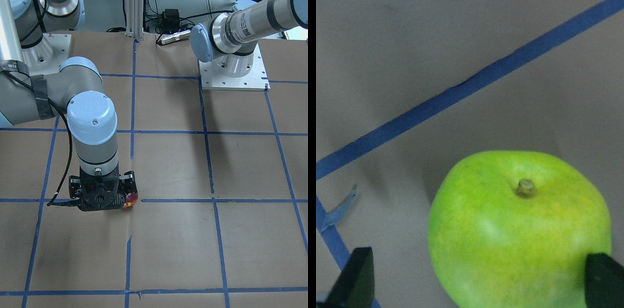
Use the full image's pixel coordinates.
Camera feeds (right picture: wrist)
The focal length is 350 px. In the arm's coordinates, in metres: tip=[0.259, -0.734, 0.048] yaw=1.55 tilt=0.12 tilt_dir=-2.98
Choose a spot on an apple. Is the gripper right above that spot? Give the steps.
Apple: pixel (521, 228)
Going straight down, the gripper lands at: (477, 253)
Error right in the picture ≈ 0.018 m
Error up in the picture ≈ 0.015 m
Picture right, in the arm's axes = (cos(yaw), sin(yaw)) = (cos(1.55), sin(1.55)) = (0.021, 1.000)
Picture up, in the arm's axes = (-sin(yaw), cos(yaw)) = (-1.000, 0.021)
Move = error right · picture right + error up · picture up = 0.018 · (0.021, 1.000) + 0.015 · (-1.000, 0.021) = (-0.015, 0.018) m
Goal = tip + move = (0.259, -0.734) + (-0.015, 0.018) = (0.244, -0.716) m
Distance to move = √((-0.015)² + 0.018²) = 0.023 m
Lined up (within 0.02 m)? 0.023 ≥ 0.02, so no
